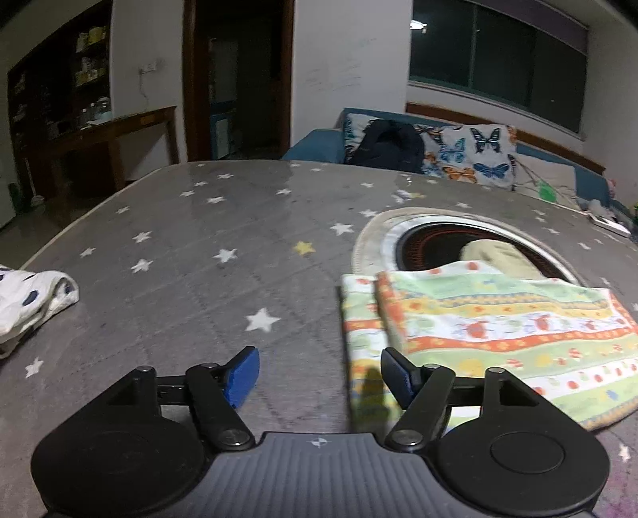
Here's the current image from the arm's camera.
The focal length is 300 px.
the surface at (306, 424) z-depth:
14.3 cm
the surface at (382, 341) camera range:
18.0 cm
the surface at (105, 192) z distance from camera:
223.2 cm
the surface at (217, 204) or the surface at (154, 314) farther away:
The surface at (217, 204)
